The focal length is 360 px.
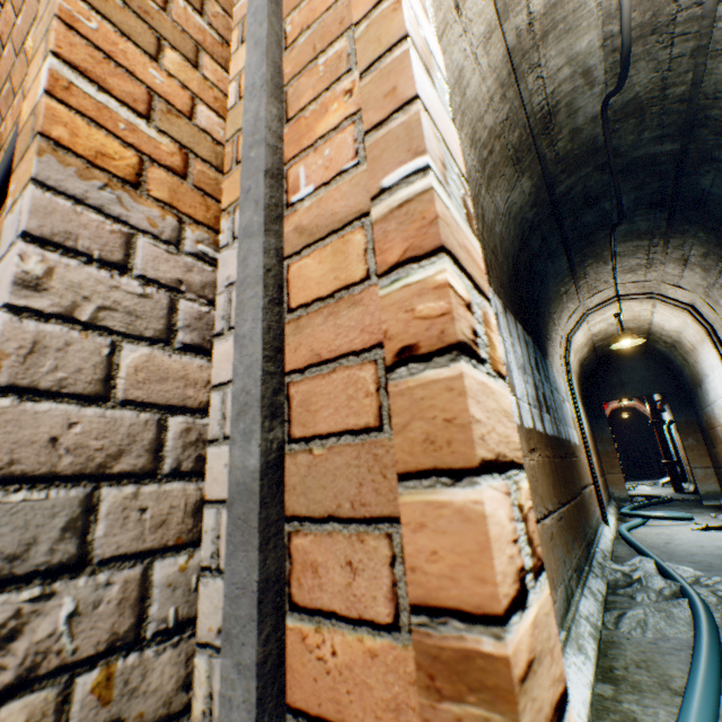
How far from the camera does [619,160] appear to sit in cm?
278

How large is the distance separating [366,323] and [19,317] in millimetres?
401

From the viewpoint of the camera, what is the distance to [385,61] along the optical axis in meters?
0.50

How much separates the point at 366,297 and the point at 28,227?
0.42m

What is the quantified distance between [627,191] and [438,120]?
3.55 meters

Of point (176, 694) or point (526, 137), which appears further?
point (526, 137)

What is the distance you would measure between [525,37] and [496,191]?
2.54ft

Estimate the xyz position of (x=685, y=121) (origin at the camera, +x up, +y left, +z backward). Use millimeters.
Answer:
(1565, -2118, -2357)

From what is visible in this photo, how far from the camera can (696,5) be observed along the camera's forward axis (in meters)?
1.78

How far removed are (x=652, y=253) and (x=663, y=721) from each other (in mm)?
4198

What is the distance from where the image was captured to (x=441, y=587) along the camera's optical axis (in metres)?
0.31

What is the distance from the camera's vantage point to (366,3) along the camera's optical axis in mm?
559

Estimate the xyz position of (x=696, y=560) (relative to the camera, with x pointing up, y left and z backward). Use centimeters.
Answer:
(-176, -296, -318)

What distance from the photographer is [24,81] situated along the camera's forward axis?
4.17 feet

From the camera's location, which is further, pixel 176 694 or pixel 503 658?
pixel 176 694

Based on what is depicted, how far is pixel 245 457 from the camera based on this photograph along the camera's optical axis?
47 cm

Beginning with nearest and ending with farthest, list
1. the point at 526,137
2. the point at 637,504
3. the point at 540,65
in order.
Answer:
the point at 540,65
the point at 526,137
the point at 637,504

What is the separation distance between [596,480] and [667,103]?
425 centimetres

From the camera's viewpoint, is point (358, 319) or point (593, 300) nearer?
point (358, 319)

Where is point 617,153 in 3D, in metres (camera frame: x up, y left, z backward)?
(1.56, -1.93, -2.72)

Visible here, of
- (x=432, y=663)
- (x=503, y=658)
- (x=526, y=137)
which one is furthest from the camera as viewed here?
(x=526, y=137)

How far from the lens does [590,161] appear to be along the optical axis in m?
2.76

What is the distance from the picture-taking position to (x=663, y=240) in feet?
12.0
